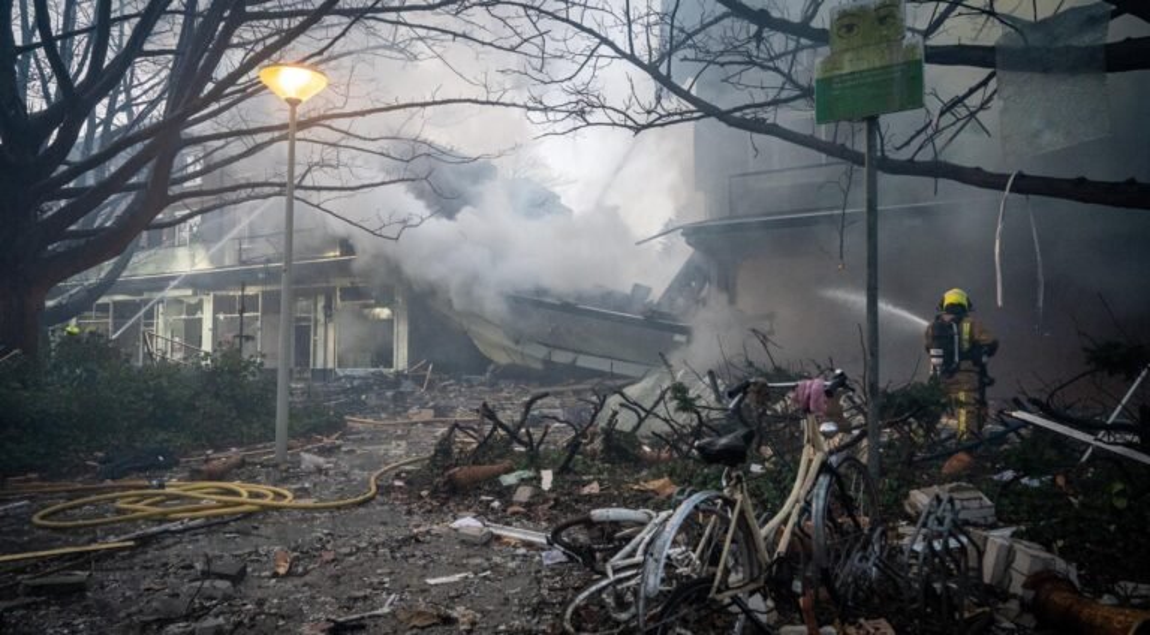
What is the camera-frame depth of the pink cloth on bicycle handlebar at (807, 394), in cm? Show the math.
Edge pixels: (815, 378), (815, 414)
True size parallel to the image plane ≈ 18.4 cm
Size in the image = 414 - 378 = 36 px
Focal length ≈ 590 px
Distance from the camera = focal length * true size / size in the image = 590 * 18.4 / 36 = 301.6 cm
